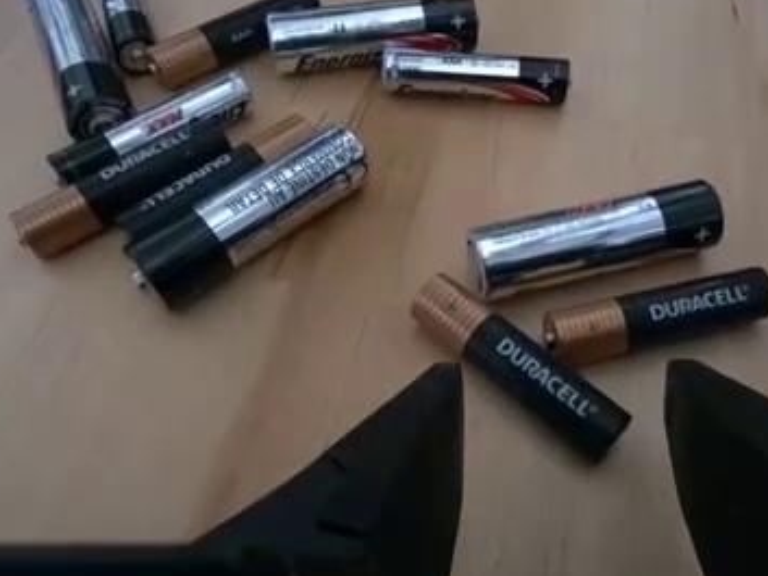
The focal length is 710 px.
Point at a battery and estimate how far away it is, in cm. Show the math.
Pixel: (333, 38)
Edges: (269, 46), (477, 20)
Size in pixels = sqrt((477 - 269)^2 + (46 - 20)^2) = 210 px
Actual size ≈ 4.9 cm
Depth = focal length * actual size / size in pixels = 710 * 4.9 / 210 = 16.6 cm
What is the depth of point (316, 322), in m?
0.131
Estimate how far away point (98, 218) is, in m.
0.137
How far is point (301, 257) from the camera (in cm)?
14.0
